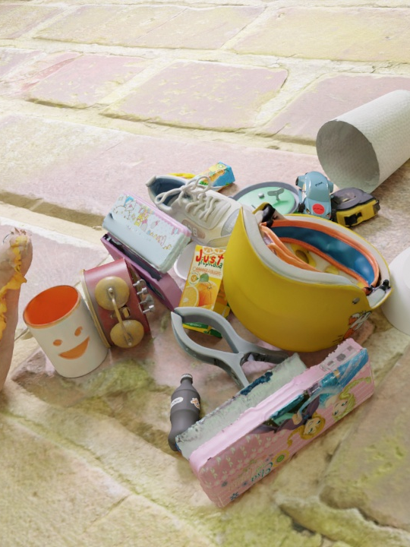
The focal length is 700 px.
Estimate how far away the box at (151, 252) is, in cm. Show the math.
Endpoints: (103, 220), (181, 293)
True size ≈ 16.0 cm
Apparent size = √((181 − 103)² + (293 − 220)²) = 107 px
Depth = focal length × true size / apparent size = 700 × 16.0 / 107 = 104.7 cm
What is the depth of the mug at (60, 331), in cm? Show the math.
Endpoints: (43, 290), (88, 373)
True size ≈ 13.1 cm
Apparent size = √((88 − 43)² + (373 − 290)²) = 94 px
Depth = focal length × true size / apparent size = 700 × 13.1 / 94 = 97.6 cm
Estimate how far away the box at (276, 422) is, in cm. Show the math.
Endpoints: (195, 475), (366, 349)
True size ≈ 24.0 cm
Apparent size = √((366 − 195)² + (475 − 349)²) = 212 px
Depth = focal length × true size / apparent size = 700 × 24.0 / 212 = 79.2 cm
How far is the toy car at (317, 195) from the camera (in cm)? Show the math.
Endpoints: (316, 171), (316, 216)
True size ≈ 6.9 cm
Apparent size = 216 − 171 = 45 px
Depth = focal length × true size / apparent size = 700 × 6.9 / 45 = 107.3 cm
